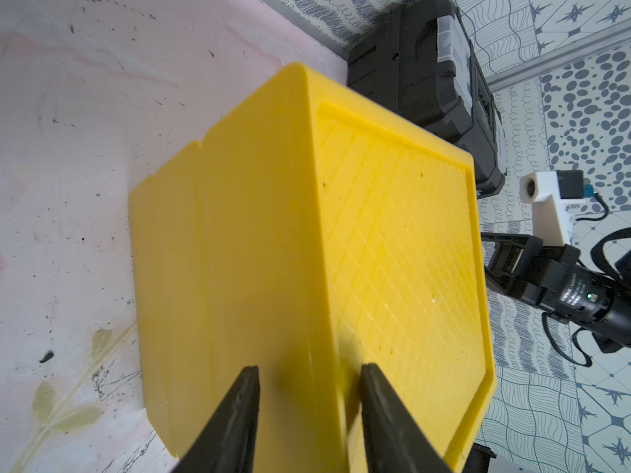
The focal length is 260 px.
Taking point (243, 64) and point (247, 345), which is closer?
point (247, 345)

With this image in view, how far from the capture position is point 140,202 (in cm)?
20.2

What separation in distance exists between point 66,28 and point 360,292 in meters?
0.298

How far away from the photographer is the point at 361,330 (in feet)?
0.312

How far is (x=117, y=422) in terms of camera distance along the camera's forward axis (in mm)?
214

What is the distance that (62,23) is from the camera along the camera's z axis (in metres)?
0.204

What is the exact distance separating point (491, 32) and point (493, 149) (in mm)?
235

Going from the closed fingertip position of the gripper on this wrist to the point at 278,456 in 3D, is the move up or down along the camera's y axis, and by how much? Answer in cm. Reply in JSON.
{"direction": "down", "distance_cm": 2.2}

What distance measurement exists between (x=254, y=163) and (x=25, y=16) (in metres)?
0.252

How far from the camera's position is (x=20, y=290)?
0.591 ft

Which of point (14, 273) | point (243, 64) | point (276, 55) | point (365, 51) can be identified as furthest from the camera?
point (365, 51)

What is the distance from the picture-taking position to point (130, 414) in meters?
0.220

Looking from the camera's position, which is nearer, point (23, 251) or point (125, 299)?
point (23, 251)

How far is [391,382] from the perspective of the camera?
0.359ft

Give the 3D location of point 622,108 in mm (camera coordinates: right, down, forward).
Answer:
(695, -272, 607)

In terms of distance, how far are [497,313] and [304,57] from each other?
81.0 centimetres

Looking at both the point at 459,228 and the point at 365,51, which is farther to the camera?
the point at 365,51

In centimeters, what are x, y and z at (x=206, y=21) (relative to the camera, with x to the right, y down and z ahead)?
(-12.3, -22.6, 29.1)

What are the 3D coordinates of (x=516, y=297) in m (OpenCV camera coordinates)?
(0.221, 0.063, 0.297)

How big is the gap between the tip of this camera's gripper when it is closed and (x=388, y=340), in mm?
35

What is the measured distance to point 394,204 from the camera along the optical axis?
12.2cm

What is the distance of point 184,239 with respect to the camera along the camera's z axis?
142mm

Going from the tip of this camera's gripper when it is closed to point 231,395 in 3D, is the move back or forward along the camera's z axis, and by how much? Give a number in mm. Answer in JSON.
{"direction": "back", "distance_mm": 18}

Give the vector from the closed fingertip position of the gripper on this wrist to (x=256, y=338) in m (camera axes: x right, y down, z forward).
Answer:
(-0.020, -0.014, 0.001)

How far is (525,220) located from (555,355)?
0.333 metres

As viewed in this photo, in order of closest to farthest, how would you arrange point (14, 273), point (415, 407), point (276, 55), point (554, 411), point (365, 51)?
1. point (415, 407)
2. point (14, 273)
3. point (276, 55)
4. point (365, 51)
5. point (554, 411)

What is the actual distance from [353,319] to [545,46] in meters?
0.878
